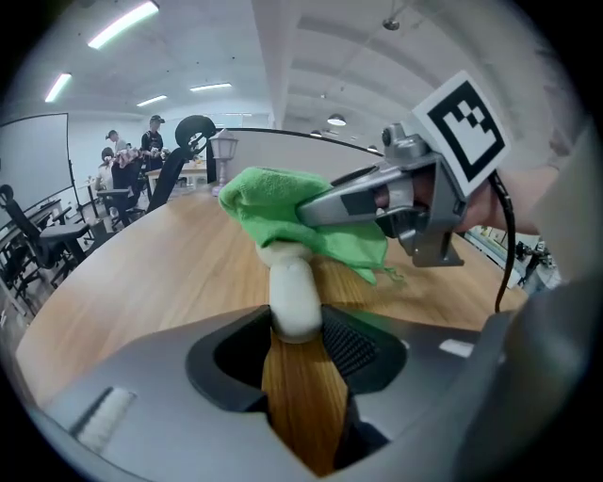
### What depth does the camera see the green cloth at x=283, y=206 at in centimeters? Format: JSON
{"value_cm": 13.5}

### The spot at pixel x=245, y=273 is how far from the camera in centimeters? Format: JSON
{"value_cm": 15.3}

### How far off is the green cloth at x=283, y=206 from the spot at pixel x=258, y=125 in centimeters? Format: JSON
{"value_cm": 591.2}

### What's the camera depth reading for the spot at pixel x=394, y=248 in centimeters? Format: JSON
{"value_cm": 26.7}

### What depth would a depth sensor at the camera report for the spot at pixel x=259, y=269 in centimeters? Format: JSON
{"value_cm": 16.2}

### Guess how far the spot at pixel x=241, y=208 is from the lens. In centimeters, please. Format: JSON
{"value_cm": 12.7}

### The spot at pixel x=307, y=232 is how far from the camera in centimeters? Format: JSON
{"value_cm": 14.3}

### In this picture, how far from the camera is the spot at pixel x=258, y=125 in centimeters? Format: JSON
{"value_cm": 421.4}

